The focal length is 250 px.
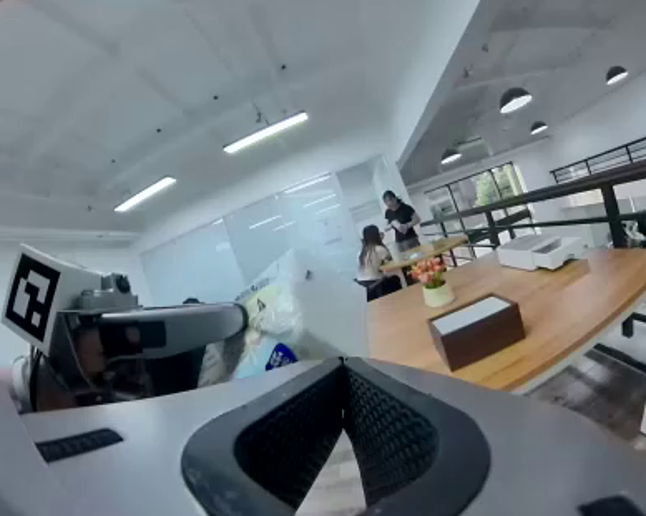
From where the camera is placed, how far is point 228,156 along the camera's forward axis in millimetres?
4271

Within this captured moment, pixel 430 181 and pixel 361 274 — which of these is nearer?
pixel 361 274

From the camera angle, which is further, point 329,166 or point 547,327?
point 329,166

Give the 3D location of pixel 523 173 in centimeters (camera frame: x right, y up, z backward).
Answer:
(519.9, 213.3, -511.7)

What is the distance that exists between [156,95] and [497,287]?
4012mm

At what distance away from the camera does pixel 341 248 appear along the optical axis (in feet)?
13.596

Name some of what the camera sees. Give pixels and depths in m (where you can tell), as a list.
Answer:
- packet (276, 307)
- container (477, 331): 0.490 m

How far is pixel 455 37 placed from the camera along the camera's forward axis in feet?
3.999

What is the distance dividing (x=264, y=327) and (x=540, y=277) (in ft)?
3.160

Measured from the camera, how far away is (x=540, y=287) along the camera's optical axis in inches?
25.21

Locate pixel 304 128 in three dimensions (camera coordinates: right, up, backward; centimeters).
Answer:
(-34.8, 227.0, -406.9)

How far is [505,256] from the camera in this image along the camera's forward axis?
954mm

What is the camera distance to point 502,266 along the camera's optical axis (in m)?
0.988

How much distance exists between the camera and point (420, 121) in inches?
99.45

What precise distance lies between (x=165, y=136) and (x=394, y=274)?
13.081ft

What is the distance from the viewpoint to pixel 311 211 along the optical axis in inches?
164.84

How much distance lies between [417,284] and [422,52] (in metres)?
2.074

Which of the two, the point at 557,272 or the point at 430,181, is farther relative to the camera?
the point at 430,181
